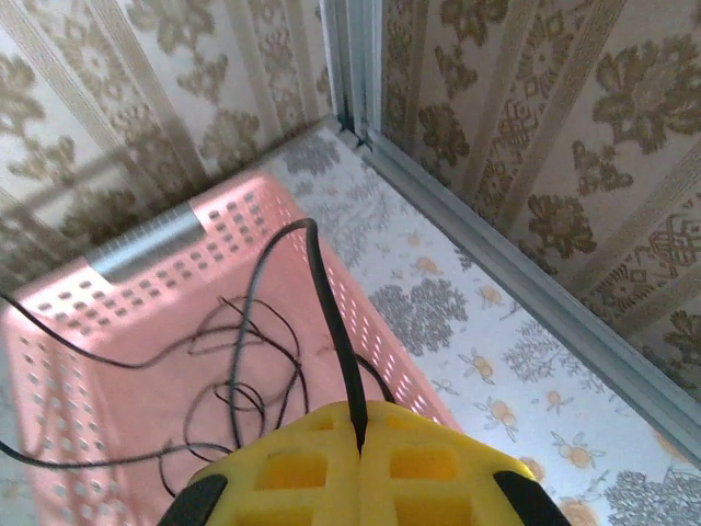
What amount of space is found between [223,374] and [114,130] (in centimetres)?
21.6

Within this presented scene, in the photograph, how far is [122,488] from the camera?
291mm

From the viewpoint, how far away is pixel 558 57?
0.898 ft

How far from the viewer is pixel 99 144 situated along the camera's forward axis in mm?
345

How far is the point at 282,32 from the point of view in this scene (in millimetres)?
383

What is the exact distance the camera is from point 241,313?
353mm

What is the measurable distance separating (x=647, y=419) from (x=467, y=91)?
0.961ft

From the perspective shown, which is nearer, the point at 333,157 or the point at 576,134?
the point at 576,134

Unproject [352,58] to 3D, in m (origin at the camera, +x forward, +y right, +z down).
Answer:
(0.417, -0.002, -0.200)

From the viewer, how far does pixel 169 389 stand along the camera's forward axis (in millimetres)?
330

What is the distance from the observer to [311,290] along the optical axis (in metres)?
0.362

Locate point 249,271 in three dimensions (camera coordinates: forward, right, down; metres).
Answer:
(0.375, -0.092, 0.007)

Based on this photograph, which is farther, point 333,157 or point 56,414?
point 333,157

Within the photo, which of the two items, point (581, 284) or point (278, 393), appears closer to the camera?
point (278, 393)

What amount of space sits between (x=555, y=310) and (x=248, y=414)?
0.270 meters

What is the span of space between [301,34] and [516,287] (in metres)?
0.308

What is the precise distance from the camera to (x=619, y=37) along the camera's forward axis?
0.777 feet

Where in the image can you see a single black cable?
(329, 319)
